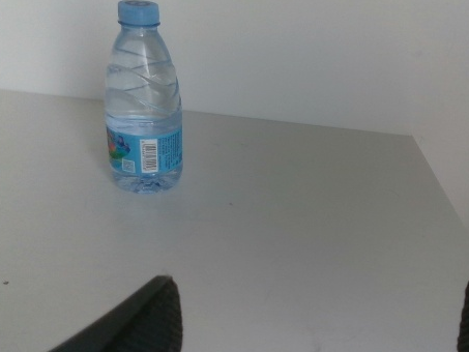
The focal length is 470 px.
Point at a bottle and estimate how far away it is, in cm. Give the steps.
Pixel: (141, 99)
Opposite edges: (105, 96), (179, 96)
Apparent size = 179 - 105 = 74 px
Physical size ≈ 6.3 cm
Depth = focal length × physical size / apparent size = 470 × 6.3 / 74 = 40.0 cm
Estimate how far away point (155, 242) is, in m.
0.38
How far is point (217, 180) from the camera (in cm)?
48.8
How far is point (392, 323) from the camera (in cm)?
33.1
